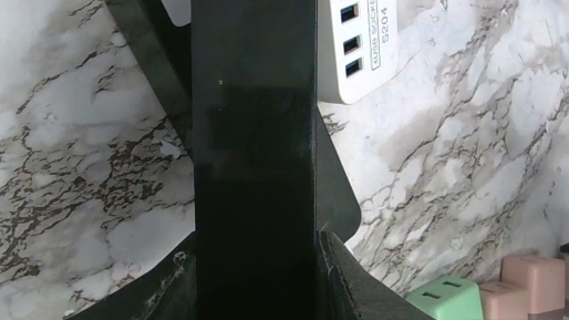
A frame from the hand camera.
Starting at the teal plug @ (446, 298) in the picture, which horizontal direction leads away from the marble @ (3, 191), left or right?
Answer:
right
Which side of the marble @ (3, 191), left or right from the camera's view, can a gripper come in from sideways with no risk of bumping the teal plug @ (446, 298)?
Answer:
left
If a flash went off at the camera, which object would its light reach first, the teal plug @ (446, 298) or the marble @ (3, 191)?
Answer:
the marble
